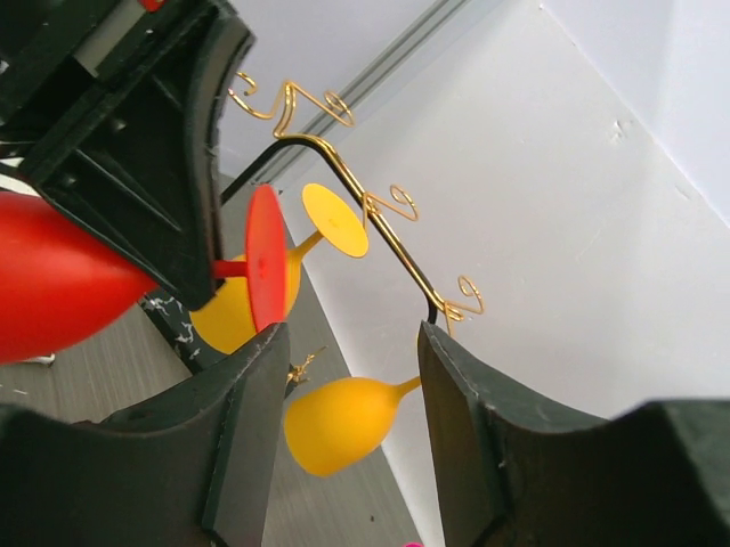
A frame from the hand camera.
Input: I want to know how far the point at (707, 231) is from the camera.
Output: 56.7 cm
Input: From this vantage point, how far off is the point at (502, 258)?
Output: 70.0 cm
Input: The point at (361, 470) — depth?
Output: 67.2 cm
Input: Estimate, in the real 3D scene, the distance from the point at (502, 258) to the point at (419, 98).
Output: 33.5 cm
Input: Compute the depth difference, the point at (292, 190) minus the point at (419, 98).
Output: 14.8 cm
Input: Which is nearer to us in this shot, the point at (424, 483) or the point at (351, 319)?
Output: the point at (424, 483)
